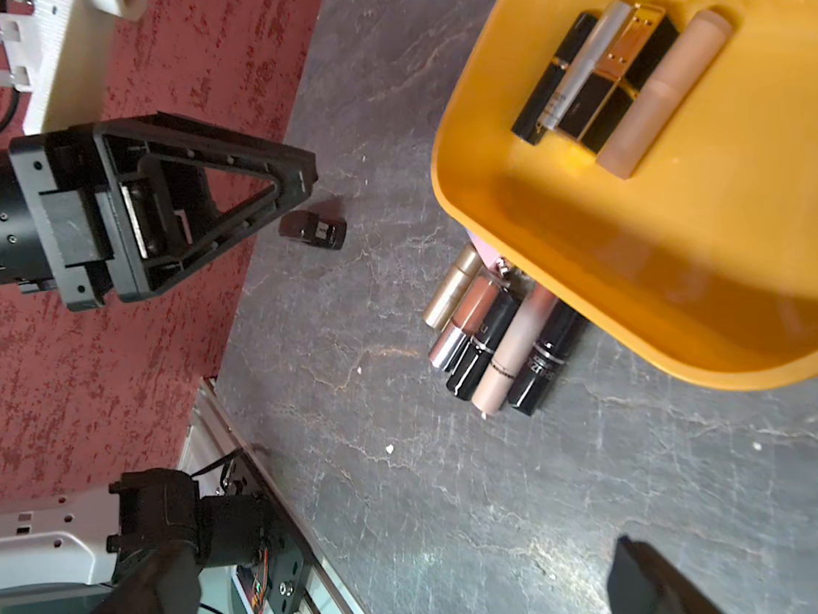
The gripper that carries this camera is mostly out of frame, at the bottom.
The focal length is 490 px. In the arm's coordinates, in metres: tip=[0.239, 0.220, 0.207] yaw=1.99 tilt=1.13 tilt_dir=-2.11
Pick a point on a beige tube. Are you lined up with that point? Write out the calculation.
Beige tube: pixel (701, 41)
Where the gripper would land, going straight down: (755, 537)
Offset right in the picture ≈ 0.033 m (as if seen from straight overhead; perspective puts the point's pixel left of the landing spot)
Offset up in the picture ≈ 0.216 m
Picture right, in the arm's axes = (cos(yaw), sin(yaw)) = (cos(1.99), sin(1.99)) = (-0.407, 0.913)
Picture up, in the arm's axes = (-sin(yaw), cos(yaw)) = (-0.913, -0.407)
Move = offset right * picture right + offset up * picture up = 0.033 * (-0.407, 0.913) + 0.216 * (-0.913, -0.407) = (-0.211, -0.058) m
Goal = tip + move = (0.239, 0.220) + (-0.211, -0.058) = (0.028, 0.162) m
Distance to move = sqrt((-0.211)^2 + (-0.058)^2) = 0.219 m
Lined up (within 0.02 m)? 0.219 >= 0.02, so no
